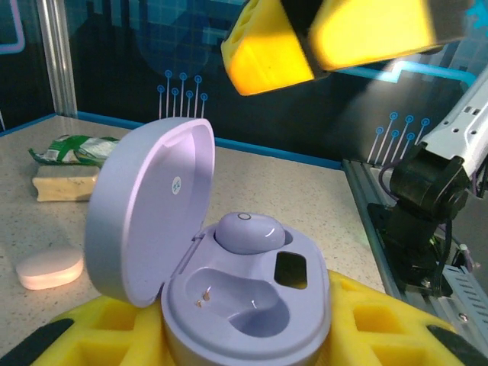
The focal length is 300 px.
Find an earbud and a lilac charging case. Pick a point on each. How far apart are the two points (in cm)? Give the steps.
Earbud: at (242, 232), depth: about 8.6 cm
Lilac charging case: at (263, 313), depth: about 6.8 cm
Offset across the image: about 1.6 cm
Depth offset = 8.6 - 6.8 = 1.8 cm
Total distance = sqrt(offset across the image^2 + depth offset^2) = sqrt(1.6^2 + 1.8^2) = 2.4 cm
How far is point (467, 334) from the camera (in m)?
0.331
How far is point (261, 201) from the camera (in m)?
0.515
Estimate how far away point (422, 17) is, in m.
0.096
